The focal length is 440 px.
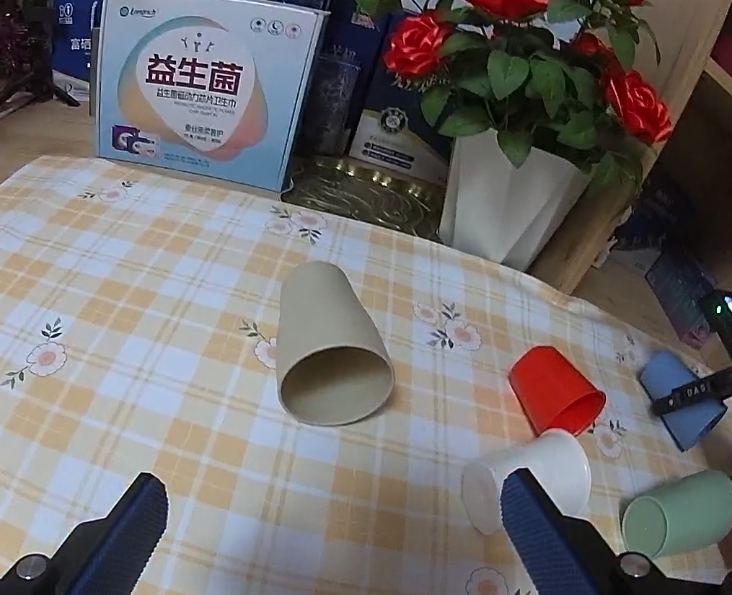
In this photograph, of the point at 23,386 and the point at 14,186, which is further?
the point at 14,186

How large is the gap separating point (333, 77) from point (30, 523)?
0.608 m

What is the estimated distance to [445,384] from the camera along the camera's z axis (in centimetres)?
34.7

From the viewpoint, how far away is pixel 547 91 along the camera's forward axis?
0.292 meters

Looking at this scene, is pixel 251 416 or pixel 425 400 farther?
pixel 425 400

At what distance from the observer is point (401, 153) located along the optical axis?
2.275 ft

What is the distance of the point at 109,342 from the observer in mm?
274

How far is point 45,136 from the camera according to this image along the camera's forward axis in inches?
20.93

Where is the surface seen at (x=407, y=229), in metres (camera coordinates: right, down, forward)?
(0.055, -0.088, 0.572)

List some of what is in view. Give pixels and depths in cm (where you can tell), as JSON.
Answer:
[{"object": "table", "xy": [45, 303], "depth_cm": 27.9}, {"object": "blue cup", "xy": [688, 409], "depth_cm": 37.9}, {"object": "beige cup", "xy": [330, 350]}, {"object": "rose pot", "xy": [508, 209], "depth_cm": 45.8}]

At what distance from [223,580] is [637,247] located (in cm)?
86.9

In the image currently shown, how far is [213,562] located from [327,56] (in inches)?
23.76

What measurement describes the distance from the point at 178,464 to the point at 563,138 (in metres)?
0.384

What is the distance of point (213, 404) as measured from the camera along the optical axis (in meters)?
0.266

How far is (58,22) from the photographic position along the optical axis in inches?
21.21

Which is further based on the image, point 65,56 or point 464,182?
point 65,56

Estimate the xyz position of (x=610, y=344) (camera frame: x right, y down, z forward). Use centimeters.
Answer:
(29.7, 4.8, 47.7)

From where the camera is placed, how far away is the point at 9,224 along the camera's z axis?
1.076 feet
